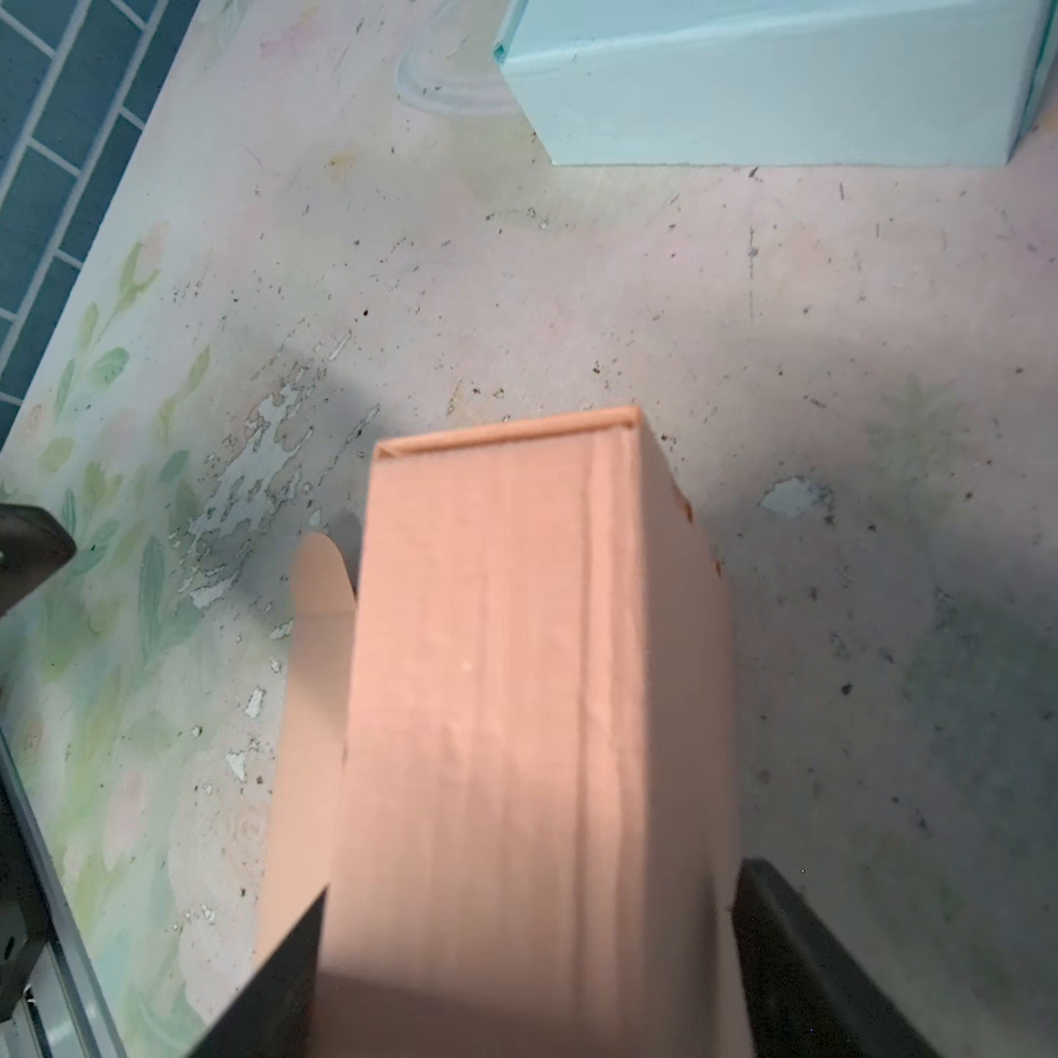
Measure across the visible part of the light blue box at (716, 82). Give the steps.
True size ≈ 15.0 cm
Edges: (508, 82), (1044, 82)
Size in the image = 1044 − 508 = 536 px
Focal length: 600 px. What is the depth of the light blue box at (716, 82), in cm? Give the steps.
Distance from the camera = focal length × true size / size in the image = 600 × 15.0 / 536 = 16.8 cm
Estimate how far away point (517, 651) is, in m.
0.072
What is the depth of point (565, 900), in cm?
6.3
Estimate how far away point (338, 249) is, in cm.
29.7
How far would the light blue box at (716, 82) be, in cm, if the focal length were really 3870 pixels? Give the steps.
Distance from the camera = focal length × true size / size in the image = 3870 × 15.0 / 536 = 108.3 cm
